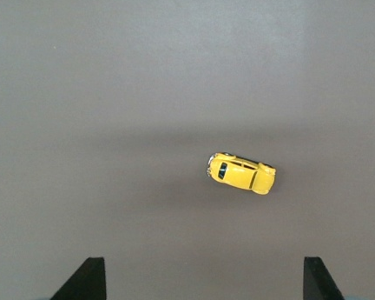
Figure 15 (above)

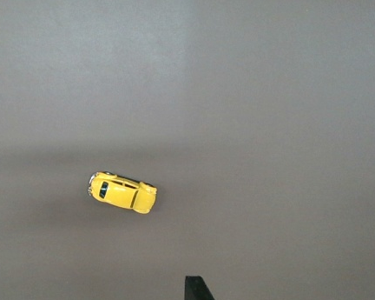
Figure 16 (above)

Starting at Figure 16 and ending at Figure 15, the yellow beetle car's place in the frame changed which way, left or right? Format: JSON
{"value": "right"}
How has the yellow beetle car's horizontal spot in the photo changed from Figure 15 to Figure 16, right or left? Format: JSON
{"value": "left"}
